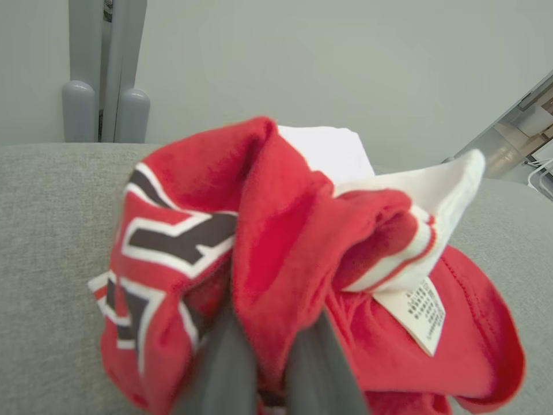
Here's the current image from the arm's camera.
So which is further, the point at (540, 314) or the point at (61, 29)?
the point at (61, 29)
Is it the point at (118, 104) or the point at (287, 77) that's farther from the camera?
the point at (287, 77)
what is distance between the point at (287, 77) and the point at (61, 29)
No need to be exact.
about 30 centimetres
